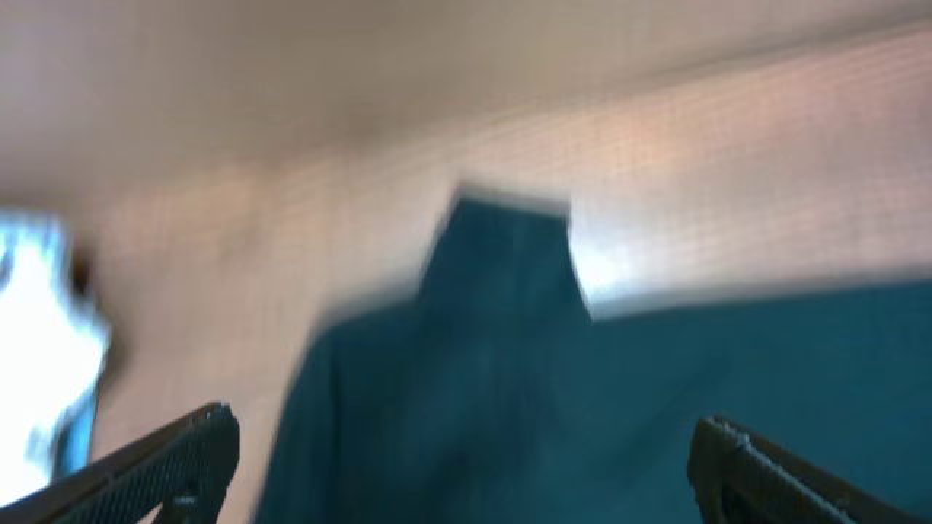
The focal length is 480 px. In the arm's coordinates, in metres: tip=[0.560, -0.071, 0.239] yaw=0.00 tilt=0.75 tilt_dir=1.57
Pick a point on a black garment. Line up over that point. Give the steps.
Black garment: pixel (487, 409)
Where the gripper would land: (462, 412)
Offset right in the picture ≈ 0.017 m
Offset up in the picture ≈ 0.002 m
Picture right, in the arm's axes = (cos(yaw), sin(yaw)) = (cos(0.00), sin(0.00)) = (1.000, 0.000)
Picture up, in the arm's axes = (-sin(yaw), cos(yaw)) = (0.000, 1.000)
Move = offset right × picture right + offset up × picture up = 0.017 × (1.000, 0.000) + 0.002 × (0.000, 1.000) = (0.017, 0.002) m
Target = tip + move = (0.560, -0.071) + (0.017, 0.002) = (0.577, -0.069) m
Distance to move = √(0.017² + 0.002²) = 0.017 m
Lined up before moving (within 0.02 m)? 0.017 < 0.02, so yes
